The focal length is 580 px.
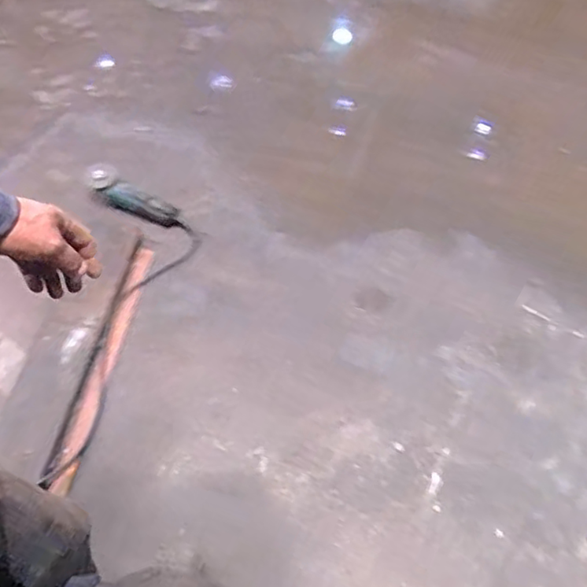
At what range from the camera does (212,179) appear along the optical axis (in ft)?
5.912

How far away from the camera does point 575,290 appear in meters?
1.535

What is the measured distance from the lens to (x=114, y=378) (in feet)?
4.759

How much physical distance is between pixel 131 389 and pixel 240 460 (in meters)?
0.332

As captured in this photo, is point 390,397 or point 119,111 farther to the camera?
point 119,111

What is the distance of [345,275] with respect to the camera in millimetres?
1584

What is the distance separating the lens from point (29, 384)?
140.7 centimetres

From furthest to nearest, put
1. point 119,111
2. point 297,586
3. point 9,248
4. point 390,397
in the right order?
point 119,111 → point 390,397 → point 297,586 → point 9,248

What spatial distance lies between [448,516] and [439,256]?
0.649 meters

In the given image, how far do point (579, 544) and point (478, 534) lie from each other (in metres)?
0.200

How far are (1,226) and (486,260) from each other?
125.6cm

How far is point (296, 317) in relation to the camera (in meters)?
1.528

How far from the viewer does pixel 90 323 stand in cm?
150.2

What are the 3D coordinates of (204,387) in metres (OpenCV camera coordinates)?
(-0.217, 0.228, 1.433)

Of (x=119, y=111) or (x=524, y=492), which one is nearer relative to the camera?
(x=524, y=492)

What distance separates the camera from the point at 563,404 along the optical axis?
133.0 centimetres

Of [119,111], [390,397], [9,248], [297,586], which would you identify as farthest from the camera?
[119,111]

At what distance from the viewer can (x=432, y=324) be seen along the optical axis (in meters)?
1.473

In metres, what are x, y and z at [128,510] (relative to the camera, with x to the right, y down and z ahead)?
(-0.352, 0.464, 1.271)

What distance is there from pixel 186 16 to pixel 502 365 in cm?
196.6

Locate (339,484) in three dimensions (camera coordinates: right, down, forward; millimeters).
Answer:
(100, 413, 1270)

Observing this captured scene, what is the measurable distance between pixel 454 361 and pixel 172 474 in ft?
2.335
